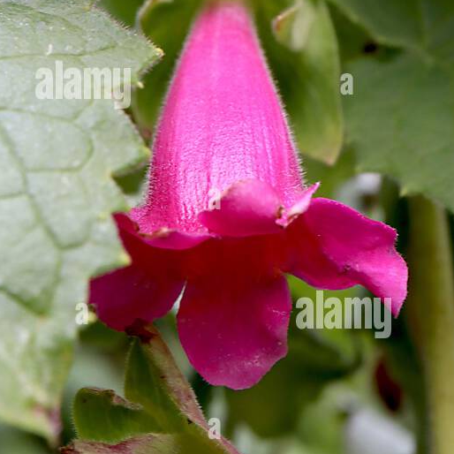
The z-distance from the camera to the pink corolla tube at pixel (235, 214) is 0.238 meters.
